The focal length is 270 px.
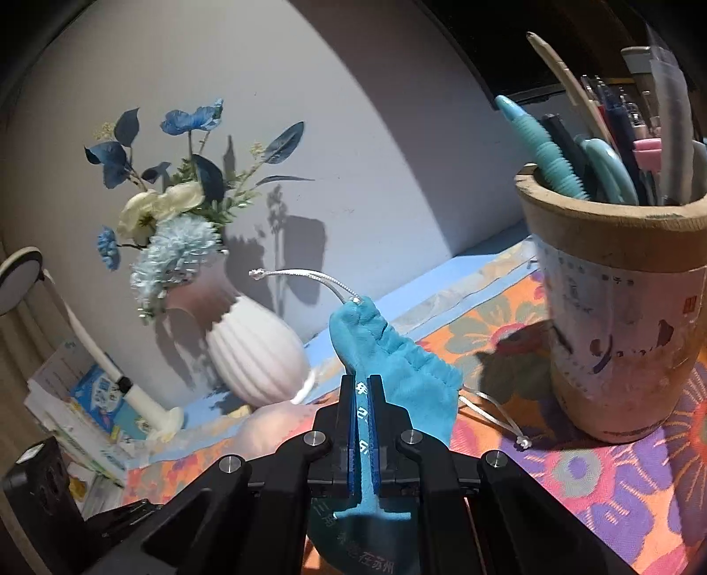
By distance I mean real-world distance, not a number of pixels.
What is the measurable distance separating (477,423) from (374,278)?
0.817ft

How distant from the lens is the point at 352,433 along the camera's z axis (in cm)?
8.4

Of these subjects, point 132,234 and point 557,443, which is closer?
point 557,443

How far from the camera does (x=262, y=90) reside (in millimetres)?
232

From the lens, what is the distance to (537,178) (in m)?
0.079

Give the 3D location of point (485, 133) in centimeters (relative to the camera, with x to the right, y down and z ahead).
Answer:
(16.4, -23.1, 26.5)

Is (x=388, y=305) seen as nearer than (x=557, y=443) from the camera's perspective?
No

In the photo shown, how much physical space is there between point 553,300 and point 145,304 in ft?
0.955

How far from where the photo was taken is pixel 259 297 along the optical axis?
14.42 inches

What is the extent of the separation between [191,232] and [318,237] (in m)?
0.172

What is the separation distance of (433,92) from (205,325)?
368 millimetres

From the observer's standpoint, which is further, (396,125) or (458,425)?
(396,125)

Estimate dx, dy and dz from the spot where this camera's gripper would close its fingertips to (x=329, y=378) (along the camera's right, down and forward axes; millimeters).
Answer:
(-30, 30, 144)

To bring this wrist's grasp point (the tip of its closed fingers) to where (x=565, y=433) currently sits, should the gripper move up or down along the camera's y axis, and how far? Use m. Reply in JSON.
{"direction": "down", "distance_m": 0.027}

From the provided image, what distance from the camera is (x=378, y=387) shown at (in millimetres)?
110

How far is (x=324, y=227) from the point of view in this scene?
0.325 m

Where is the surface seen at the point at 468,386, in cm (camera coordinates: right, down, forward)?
(7.5, 4.9, 17.0)

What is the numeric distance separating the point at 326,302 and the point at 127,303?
1.197ft

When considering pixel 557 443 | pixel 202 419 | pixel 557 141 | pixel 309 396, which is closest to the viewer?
pixel 557 141

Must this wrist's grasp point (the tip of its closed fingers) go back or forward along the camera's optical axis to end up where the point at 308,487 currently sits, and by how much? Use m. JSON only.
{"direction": "back", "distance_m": 0.067}

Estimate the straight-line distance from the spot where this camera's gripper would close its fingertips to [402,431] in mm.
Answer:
49

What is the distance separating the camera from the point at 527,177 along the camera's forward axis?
80mm

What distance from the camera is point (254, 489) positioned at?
6.1 cm

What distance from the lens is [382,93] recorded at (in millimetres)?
244

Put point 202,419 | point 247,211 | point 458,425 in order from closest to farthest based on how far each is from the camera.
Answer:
point 458,425
point 247,211
point 202,419

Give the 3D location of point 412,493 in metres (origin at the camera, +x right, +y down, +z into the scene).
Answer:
(0.015, 0.050, 0.062)

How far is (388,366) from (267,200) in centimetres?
26.9
